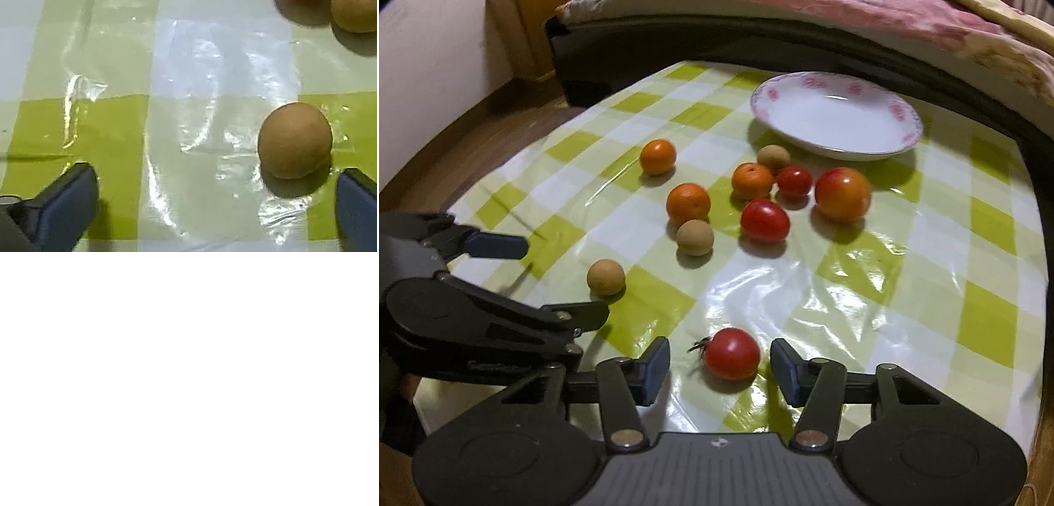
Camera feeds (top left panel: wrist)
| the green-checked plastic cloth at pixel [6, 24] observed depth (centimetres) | 21.7 |
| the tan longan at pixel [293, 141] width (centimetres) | 2.5 |
